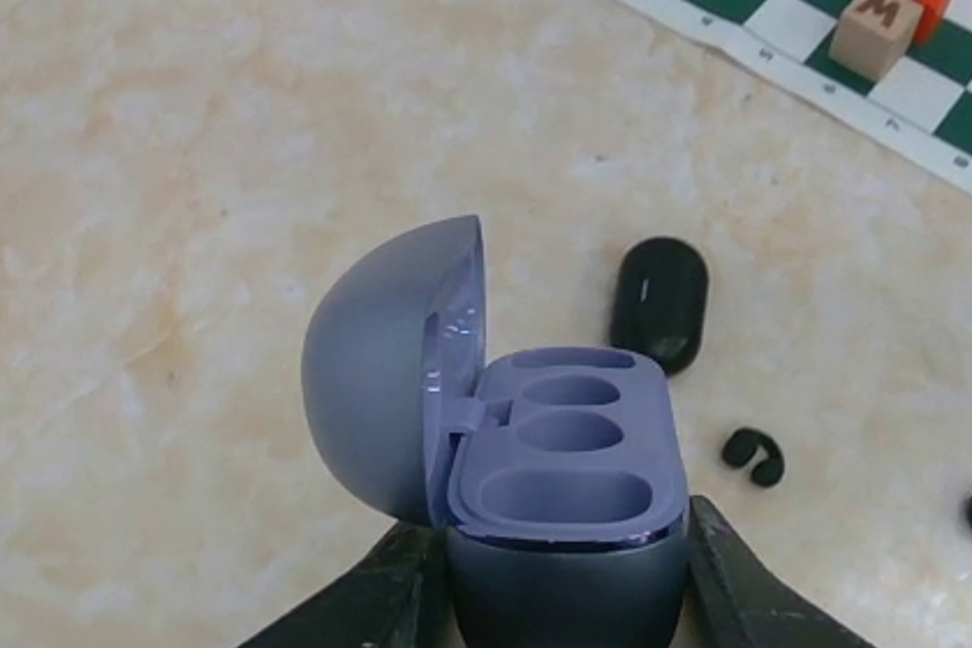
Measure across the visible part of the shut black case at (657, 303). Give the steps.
Actual size ≈ 3.8 cm
Edge pixels: (615, 297), (704, 310)
Size in the image = √((704 − 615)² + (310 − 297)²) = 90 px
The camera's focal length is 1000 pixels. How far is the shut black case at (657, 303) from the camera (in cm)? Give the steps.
Distance from the camera = focal length × actual size ÷ size in the image = 1000 × 3.8 ÷ 90 = 42.2 cm
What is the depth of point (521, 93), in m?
0.502
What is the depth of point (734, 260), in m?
0.459
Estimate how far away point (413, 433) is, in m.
0.105
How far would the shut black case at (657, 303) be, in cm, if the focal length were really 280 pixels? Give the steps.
Distance from the camera = focal length × actual size ÷ size in the image = 280 × 3.8 ÷ 90 = 11.8 cm
